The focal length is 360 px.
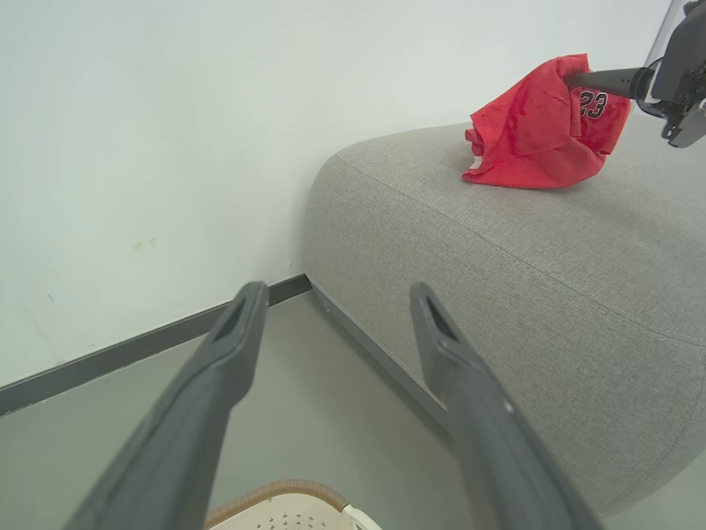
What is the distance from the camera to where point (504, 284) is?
36.7 cm

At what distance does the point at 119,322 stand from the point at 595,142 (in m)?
0.708

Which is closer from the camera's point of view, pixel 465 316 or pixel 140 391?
pixel 465 316

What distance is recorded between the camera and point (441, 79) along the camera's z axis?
718 millimetres

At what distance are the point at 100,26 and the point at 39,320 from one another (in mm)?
375

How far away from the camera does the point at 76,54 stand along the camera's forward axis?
1.154ft

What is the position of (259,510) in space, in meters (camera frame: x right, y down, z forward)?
(-0.087, 0.233, 0.318)

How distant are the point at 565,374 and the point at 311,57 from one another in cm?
51.6

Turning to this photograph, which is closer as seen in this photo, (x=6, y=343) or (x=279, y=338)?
(x=6, y=343)

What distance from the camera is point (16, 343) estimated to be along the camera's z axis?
17.27 inches

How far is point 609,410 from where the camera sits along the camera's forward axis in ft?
1.023

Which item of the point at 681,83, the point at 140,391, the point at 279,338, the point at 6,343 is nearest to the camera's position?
the point at 681,83

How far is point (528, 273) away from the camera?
357 mm

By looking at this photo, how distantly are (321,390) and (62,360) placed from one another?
397 mm

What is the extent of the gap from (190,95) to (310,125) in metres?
0.194

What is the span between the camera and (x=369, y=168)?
50.8cm

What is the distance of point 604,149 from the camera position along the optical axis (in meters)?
0.436

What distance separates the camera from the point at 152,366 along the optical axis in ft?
1.852

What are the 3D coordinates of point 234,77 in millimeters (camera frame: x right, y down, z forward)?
(-156, -247, 468)

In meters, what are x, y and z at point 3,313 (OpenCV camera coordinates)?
(-0.445, 0.060, 0.412)

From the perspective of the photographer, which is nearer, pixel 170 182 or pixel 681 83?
pixel 681 83

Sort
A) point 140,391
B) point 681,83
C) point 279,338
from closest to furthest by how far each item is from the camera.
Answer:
point 681,83 → point 140,391 → point 279,338

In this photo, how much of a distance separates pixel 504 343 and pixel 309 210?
0.357 metres
